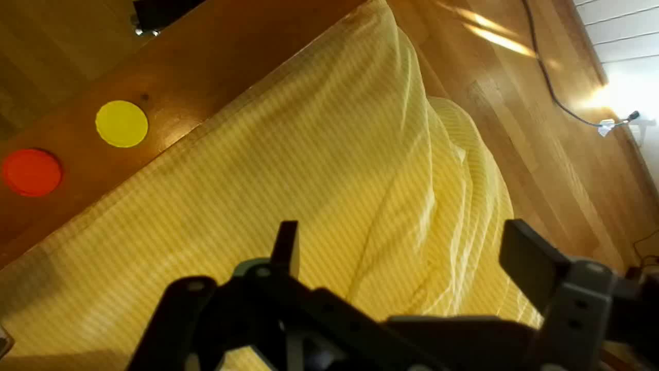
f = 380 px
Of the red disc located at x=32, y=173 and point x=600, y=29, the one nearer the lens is the red disc located at x=32, y=173.
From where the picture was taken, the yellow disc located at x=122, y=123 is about 36.0 cm away.
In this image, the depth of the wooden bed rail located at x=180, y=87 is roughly 36.8 cm.
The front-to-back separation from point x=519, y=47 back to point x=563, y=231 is 24.7 cm.
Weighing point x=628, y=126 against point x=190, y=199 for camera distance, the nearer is point x=190, y=199.
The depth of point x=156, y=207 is 37.9 cm.
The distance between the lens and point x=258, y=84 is 38.7 cm.
